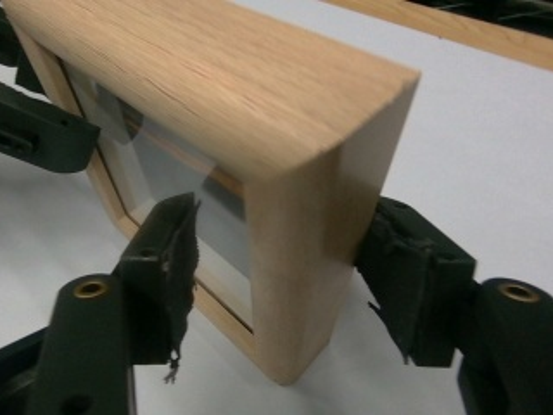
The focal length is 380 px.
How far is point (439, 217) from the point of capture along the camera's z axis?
0.20m

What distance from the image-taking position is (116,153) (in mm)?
133

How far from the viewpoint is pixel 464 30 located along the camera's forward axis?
14.60 inches

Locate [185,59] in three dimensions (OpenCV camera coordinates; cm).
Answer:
(-1.5, -2.5, 6.3)

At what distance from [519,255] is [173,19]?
18.4cm

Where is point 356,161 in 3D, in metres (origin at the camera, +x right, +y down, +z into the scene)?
(0.012, -0.007, 0.060)

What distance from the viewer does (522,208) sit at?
0.20 meters

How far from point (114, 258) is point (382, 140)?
0.15 meters

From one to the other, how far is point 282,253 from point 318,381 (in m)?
0.10

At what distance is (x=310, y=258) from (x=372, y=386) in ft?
0.33

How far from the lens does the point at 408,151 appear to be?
231 millimetres

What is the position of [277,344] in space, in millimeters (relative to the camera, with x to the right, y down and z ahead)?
(0, 36, 99)

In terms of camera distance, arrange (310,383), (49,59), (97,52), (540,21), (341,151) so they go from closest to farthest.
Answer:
1. (341,151)
2. (97,52)
3. (49,59)
4. (310,383)
5. (540,21)

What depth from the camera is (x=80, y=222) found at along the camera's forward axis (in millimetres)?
193

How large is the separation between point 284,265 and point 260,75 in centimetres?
3.3

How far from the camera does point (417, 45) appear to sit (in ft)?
1.02

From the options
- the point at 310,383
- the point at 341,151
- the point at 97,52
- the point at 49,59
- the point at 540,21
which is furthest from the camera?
the point at 540,21

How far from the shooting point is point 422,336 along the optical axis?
80mm

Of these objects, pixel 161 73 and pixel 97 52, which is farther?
pixel 97 52

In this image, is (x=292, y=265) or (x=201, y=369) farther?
(x=201, y=369)

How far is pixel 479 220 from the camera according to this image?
0.20 metres

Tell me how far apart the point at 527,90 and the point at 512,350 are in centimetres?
26.9

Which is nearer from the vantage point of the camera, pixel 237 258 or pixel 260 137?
pixel 260 137
